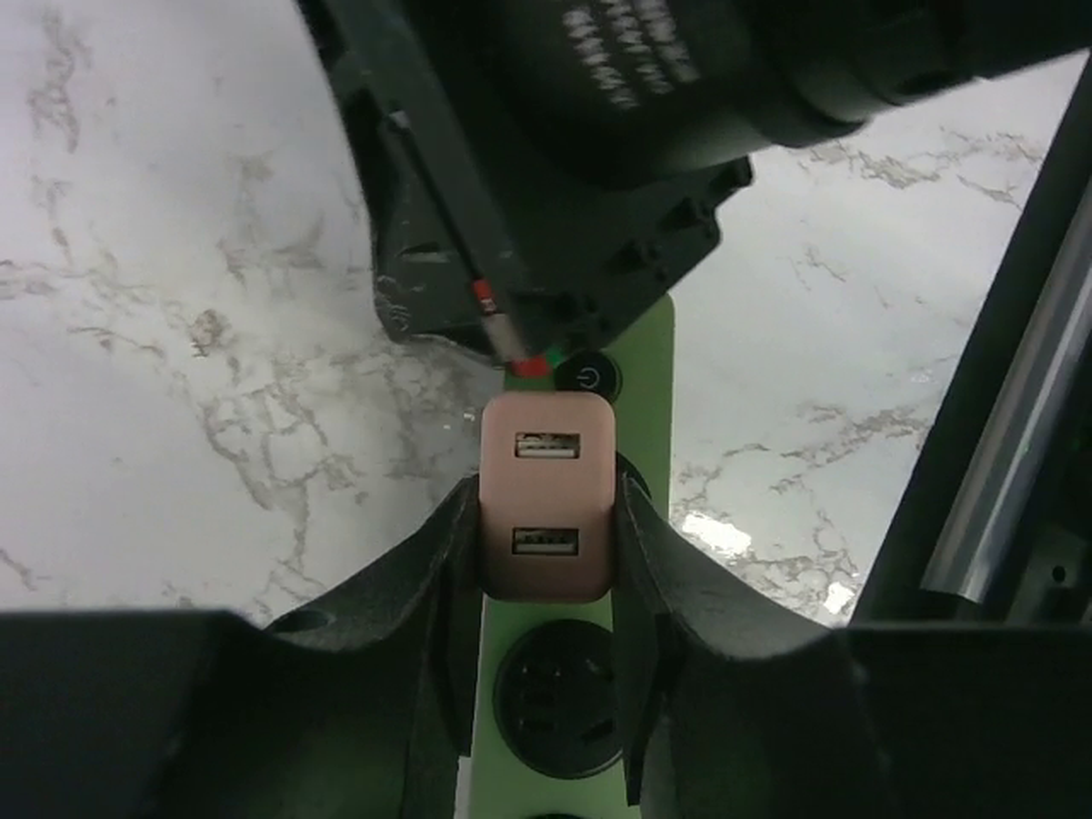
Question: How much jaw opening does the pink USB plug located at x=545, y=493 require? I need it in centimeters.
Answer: Something like 2.5 centimeters.

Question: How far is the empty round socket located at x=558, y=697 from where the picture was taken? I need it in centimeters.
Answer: About 16.1 centimeters.

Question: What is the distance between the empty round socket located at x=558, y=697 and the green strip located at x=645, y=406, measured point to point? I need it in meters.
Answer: About 0.075 meters, straight-line.

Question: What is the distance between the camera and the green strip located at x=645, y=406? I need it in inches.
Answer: Roughly 6.9 inches.

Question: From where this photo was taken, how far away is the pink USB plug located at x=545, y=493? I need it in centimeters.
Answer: I'd estimate 12.4 centimeters.

